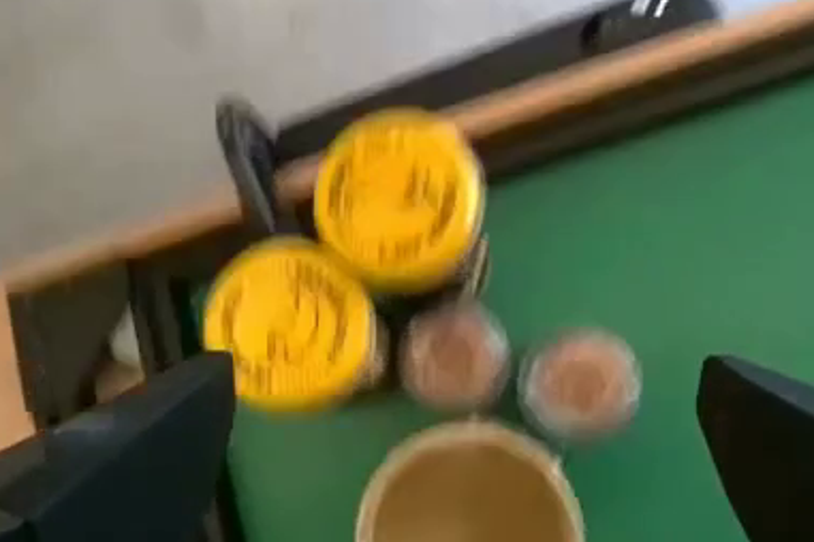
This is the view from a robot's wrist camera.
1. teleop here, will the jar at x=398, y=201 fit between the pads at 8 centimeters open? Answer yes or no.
yes
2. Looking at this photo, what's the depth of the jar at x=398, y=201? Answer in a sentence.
The distance between the lens and the jar at x=398, y=201 is 0.195 meters.
